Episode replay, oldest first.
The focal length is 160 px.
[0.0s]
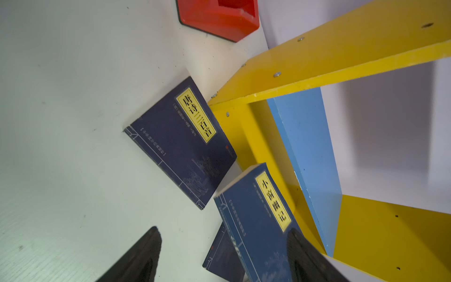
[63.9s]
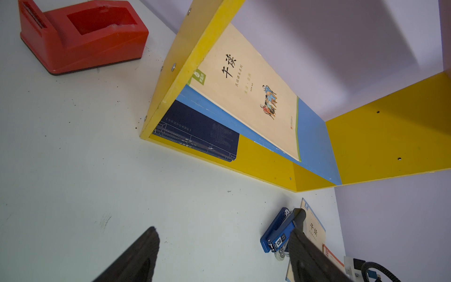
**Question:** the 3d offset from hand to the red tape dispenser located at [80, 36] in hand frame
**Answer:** Left 20.3 cm, up 11.5 cm, forward 20.3 cm

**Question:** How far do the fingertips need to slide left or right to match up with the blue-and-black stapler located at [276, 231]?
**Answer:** Right 13.3 cm

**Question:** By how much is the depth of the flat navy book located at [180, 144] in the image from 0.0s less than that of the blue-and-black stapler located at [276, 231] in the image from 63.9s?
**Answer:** 12.4 cm

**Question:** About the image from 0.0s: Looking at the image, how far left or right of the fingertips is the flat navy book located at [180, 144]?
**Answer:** Left 7.4 cm

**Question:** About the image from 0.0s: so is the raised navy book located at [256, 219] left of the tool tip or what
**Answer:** No

